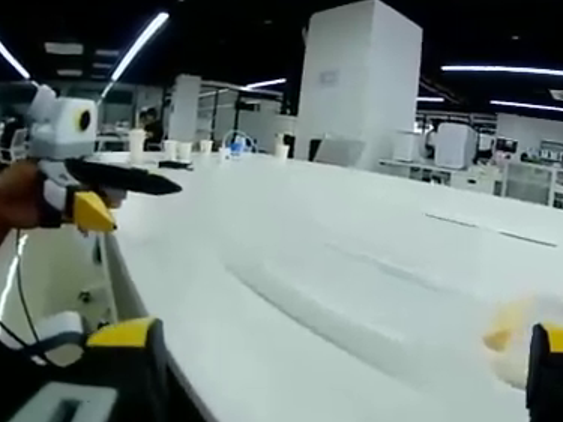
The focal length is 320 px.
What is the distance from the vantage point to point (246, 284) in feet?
0.98

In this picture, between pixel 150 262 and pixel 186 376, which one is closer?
pixel 186 376

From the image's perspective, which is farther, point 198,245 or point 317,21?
point 317,21

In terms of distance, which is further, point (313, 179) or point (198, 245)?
point (313, 179)

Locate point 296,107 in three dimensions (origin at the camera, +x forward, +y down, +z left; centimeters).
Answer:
(406.5, -137.4, -17.4)

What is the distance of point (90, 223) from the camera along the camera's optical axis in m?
0.23

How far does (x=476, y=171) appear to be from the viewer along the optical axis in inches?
85.84

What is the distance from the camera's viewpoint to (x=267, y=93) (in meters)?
5.45

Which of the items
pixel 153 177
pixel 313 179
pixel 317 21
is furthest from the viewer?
pixel 317 21

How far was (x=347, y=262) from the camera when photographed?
368 millimetres

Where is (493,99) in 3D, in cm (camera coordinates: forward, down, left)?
(455.2, -202.4, -377.9)

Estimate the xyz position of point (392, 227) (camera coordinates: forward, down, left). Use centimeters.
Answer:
(52.4, 3.0, -19.1)

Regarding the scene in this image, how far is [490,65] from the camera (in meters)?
3.76

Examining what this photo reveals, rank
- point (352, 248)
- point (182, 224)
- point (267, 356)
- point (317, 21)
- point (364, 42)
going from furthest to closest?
point (317, 21)
point (364, 42)
point (182, 224)
point (352, 248)
point (267, 356)

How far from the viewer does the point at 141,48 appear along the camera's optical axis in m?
5.09

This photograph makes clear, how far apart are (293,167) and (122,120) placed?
19.294ft

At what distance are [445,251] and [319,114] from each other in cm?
337.0

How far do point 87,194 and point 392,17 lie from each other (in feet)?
12.59

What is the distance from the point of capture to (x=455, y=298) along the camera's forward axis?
0.888ft

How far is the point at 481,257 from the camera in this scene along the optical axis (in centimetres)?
37.9

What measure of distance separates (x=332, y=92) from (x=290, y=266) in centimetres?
338.0

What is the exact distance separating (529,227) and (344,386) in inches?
24.44

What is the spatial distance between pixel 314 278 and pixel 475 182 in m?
2.41
